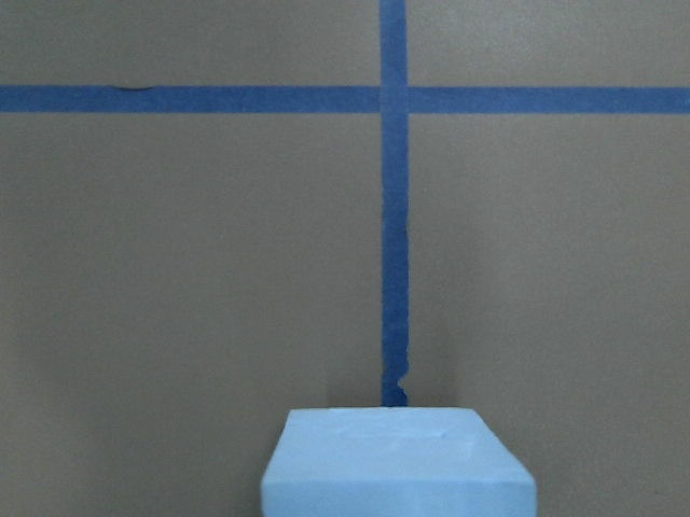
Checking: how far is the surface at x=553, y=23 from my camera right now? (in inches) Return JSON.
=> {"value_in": 7.3}
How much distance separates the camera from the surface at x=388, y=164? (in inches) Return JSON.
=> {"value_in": 7.2}
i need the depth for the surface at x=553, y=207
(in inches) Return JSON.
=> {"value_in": 7.2}
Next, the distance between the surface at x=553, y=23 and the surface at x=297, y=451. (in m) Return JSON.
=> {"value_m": 0.174}
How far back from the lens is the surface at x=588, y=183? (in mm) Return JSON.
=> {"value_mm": 183}
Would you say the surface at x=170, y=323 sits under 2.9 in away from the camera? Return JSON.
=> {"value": false}
